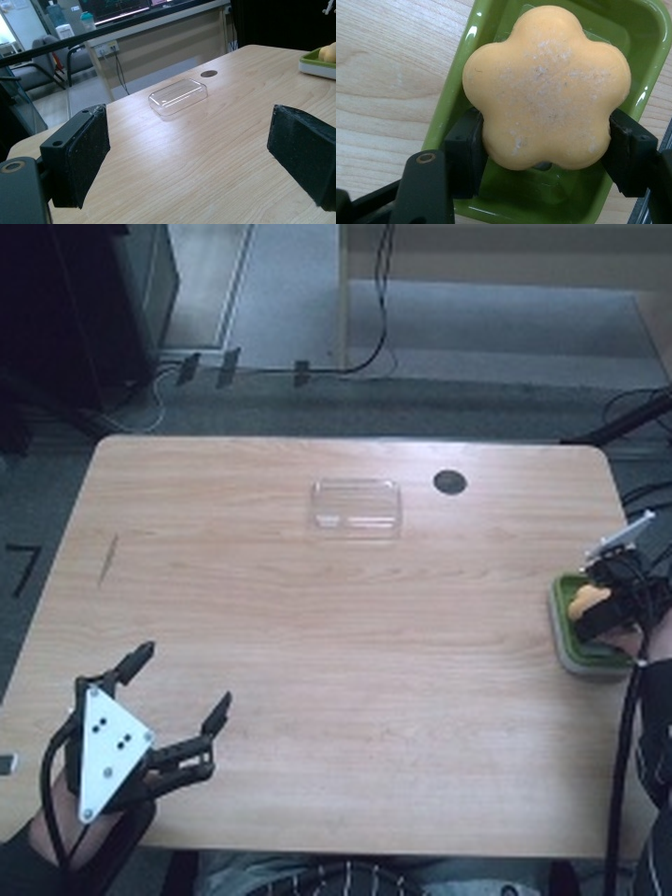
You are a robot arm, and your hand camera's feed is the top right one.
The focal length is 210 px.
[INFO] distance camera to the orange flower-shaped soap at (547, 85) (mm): 72
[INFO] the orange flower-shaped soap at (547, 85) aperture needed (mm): 62
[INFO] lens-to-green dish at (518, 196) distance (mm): 122
